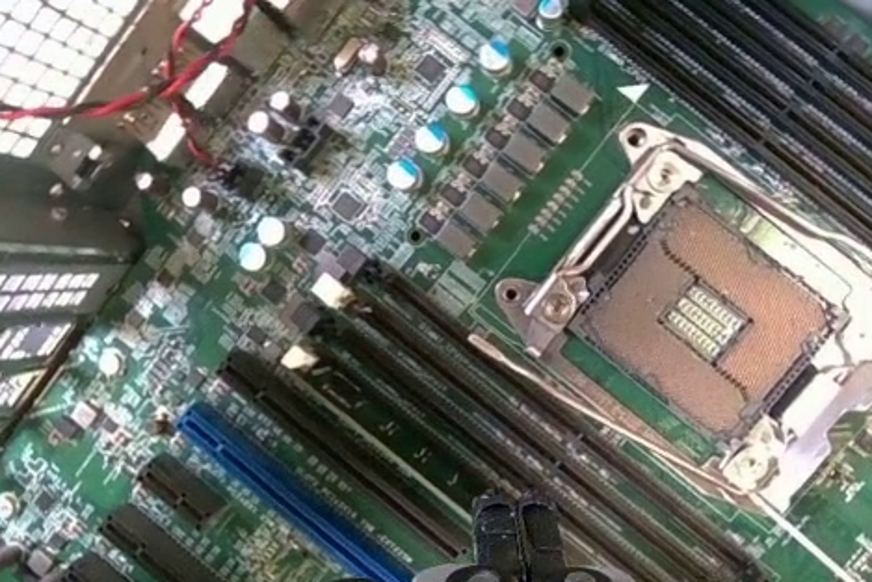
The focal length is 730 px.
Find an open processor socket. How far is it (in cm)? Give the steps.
Position in the image: (703, 318)
Edges: (590, 227), (833, 422)
Span in pixels = √((833 - 590)² + (422 - 227)²) = 312 px
True span ≈ 8.4 cm
Depth = focal length × true span / span in pixels = 730 × 8.4 / 312 = 19.7 cm
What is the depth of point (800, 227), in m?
0.202
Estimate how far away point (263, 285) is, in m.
0.218
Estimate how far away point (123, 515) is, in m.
0.218
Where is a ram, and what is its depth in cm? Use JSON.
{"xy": [396, 421], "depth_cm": 21.0}
